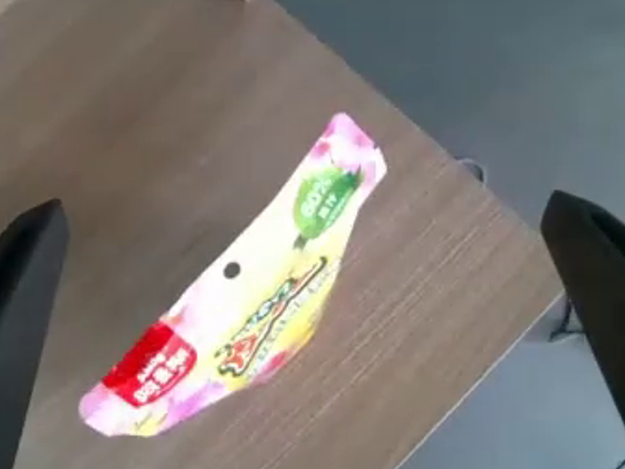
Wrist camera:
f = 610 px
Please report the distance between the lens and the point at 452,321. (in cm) approximately 45.8 cm
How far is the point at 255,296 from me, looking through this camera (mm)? approximately 280 mm
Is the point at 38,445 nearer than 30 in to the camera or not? yes
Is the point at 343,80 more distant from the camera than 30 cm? yes
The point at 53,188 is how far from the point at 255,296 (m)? approximately 0.252 m
